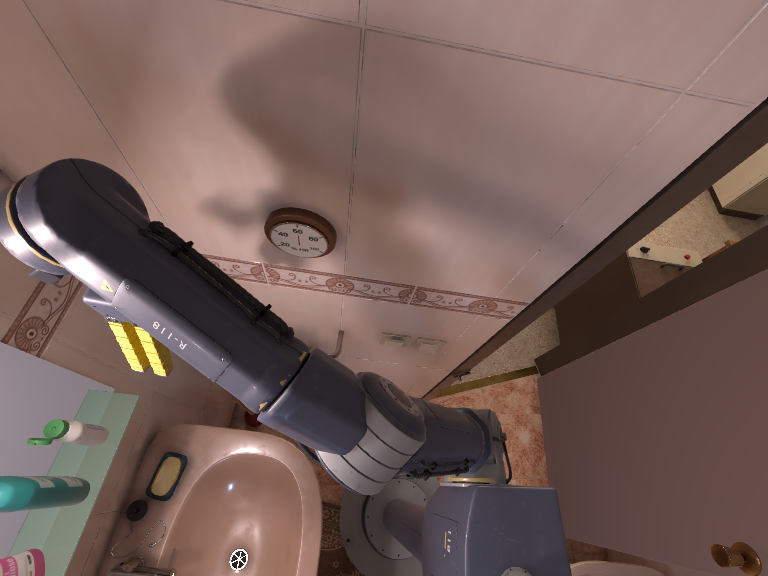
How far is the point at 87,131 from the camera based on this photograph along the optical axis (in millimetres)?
456

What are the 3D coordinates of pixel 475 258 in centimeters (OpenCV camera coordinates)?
(16.0, -5.2, 62.1)

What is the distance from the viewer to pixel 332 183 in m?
0.495

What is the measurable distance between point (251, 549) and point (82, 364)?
2.458 feet

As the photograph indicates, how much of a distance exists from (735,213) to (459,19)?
4.180 m

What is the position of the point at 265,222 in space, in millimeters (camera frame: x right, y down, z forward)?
(-190, -105, 567)

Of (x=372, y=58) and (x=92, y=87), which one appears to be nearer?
(x=372, y=58)

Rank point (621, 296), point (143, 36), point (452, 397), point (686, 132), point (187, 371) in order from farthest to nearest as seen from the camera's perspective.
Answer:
point (452, 397) → point (621, 296) → point (187, 371) → point (686, 132) → point (143, 36)

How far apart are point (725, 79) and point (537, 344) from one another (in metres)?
2.169

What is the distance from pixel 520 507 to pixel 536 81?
2.136ft

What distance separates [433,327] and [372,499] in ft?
3.868

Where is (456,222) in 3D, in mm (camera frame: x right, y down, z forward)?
(111, -100, 542)

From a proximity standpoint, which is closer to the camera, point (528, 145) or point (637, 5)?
point (637, 5)

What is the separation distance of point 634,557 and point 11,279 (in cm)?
242.6

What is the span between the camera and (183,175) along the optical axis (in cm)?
51.0

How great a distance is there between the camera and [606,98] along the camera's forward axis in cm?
35.6

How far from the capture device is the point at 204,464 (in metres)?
1.060

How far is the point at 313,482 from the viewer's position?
1.076 meters

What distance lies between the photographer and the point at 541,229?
0.538m

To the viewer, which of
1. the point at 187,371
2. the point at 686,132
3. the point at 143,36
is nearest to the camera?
the point at 143,36

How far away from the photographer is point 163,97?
0.403 m

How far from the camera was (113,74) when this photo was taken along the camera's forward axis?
384 mm
